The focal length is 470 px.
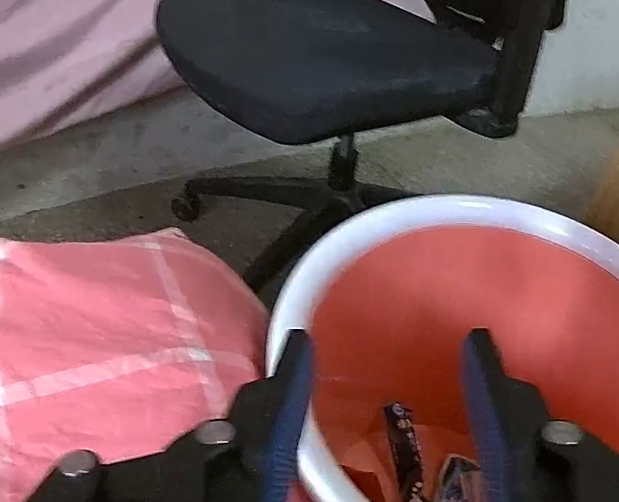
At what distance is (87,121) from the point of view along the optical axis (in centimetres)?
86.1

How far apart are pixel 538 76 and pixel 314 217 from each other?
1209mm

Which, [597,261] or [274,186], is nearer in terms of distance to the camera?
[597,261]

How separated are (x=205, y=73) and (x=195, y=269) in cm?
28.0

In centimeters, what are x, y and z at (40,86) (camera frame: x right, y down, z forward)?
(-52.2, -29.5, 75.3)

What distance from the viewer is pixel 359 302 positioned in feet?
0.98

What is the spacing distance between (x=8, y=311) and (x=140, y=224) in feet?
2.72

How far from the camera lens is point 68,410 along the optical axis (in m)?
0.18

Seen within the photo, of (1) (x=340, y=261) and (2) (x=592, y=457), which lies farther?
(1) (x=340, y=261)

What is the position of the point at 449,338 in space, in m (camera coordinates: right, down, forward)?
(0.114, 0.074, 0.376)

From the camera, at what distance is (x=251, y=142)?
1159mm

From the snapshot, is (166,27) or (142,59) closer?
(166,27)

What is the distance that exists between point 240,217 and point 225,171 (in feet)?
0.62

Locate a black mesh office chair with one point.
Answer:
(349, 66)

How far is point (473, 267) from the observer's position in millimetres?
340

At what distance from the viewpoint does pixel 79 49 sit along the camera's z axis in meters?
0.75

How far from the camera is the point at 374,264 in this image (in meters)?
0.31

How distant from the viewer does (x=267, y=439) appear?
76 millimetres
